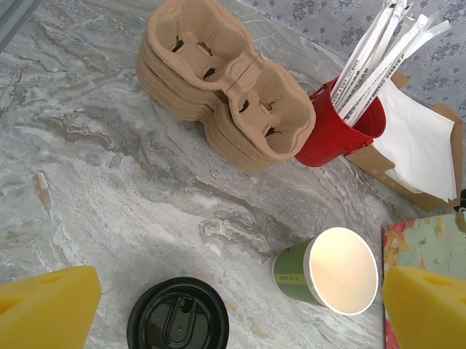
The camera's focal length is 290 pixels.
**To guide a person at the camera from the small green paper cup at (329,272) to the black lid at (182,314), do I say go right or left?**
Left

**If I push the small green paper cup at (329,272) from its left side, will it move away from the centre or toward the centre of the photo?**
Away from the centre

